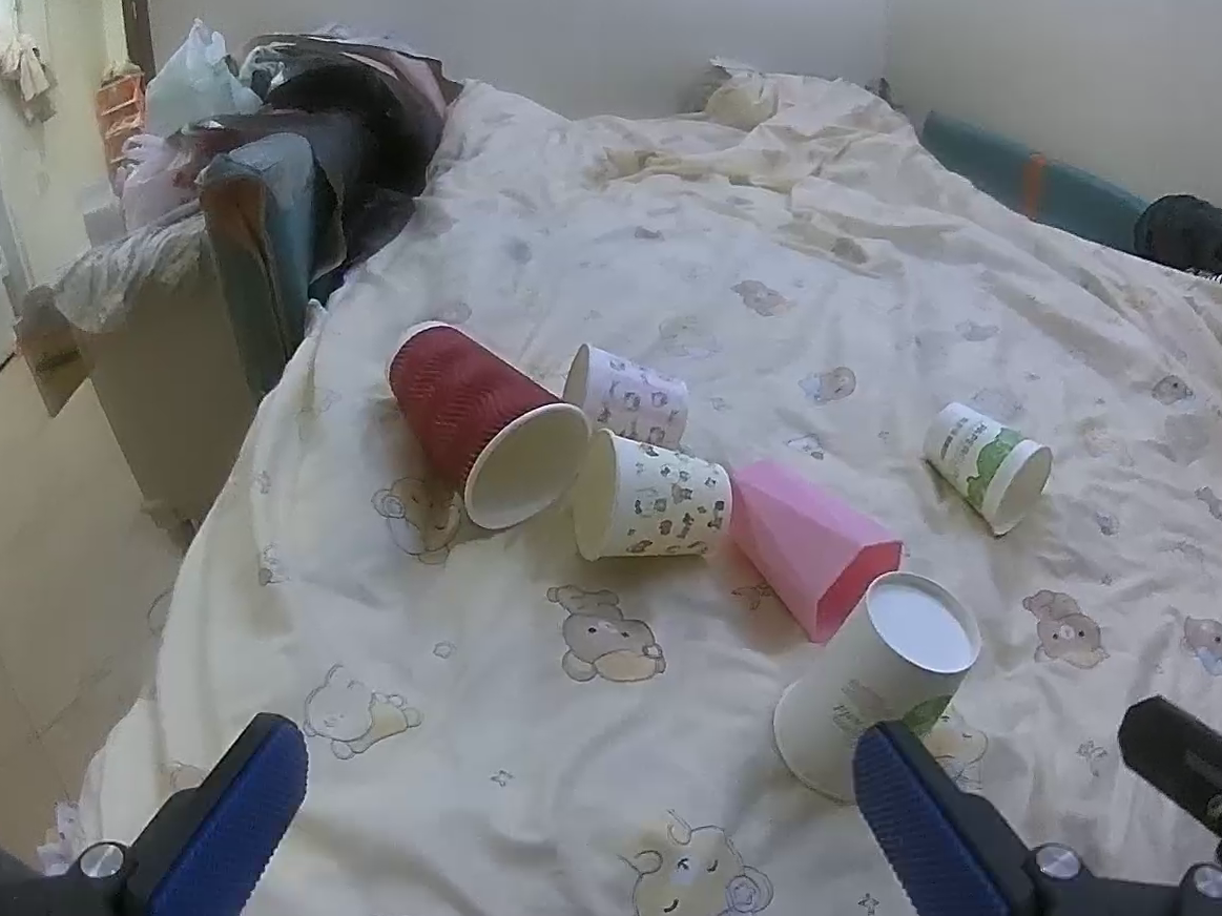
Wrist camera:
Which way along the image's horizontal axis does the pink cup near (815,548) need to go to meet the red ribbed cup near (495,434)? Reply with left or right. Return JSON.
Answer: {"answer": "left"}
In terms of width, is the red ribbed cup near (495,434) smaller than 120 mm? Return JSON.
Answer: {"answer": true}
